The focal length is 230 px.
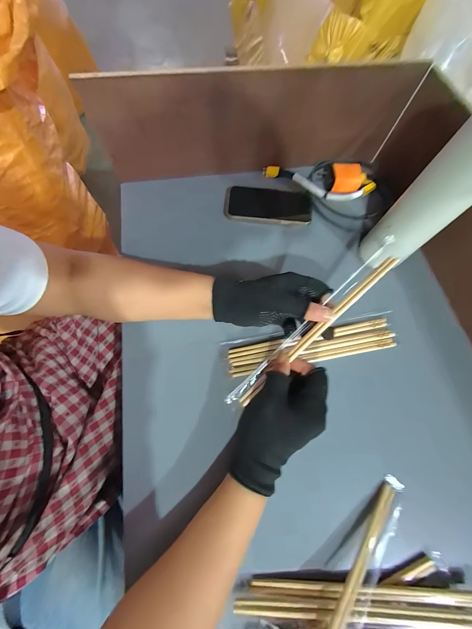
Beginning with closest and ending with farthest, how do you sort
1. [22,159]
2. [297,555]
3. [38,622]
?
1. [297,555]
2. [38,622]
3. [22,159]

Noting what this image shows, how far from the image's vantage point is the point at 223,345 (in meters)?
0.33

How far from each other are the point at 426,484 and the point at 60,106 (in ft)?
5.22

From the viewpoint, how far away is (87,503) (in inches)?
12.72

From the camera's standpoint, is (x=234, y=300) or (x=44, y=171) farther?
(x=44, y=171)

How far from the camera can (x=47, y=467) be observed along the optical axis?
0.993ft

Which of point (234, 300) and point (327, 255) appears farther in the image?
point (327, 255)

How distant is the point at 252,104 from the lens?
13.68 inches

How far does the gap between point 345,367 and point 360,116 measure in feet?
1.38

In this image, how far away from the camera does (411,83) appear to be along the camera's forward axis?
13.89 inches

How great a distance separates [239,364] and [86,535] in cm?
31.4

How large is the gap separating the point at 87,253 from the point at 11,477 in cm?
27.6

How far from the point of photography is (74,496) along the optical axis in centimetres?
30.5

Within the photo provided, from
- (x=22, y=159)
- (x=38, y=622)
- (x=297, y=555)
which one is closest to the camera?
(x=297, y=555)

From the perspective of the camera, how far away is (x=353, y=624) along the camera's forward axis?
0.22 metres

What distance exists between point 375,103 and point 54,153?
56.2 centimetres

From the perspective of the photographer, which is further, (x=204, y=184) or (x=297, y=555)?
(x=204, y=184)

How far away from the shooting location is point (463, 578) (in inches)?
9.56

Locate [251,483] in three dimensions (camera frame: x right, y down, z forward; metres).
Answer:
(0.015, 0.159, 0.218)

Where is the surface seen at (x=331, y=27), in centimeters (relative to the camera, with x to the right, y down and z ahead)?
(26.3, -78.7, 63.6)

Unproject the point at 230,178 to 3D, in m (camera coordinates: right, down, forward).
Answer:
(-0.011, -0.255, 0.434)

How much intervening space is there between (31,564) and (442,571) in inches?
18.64

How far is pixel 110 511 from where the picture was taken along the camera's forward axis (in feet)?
1.11
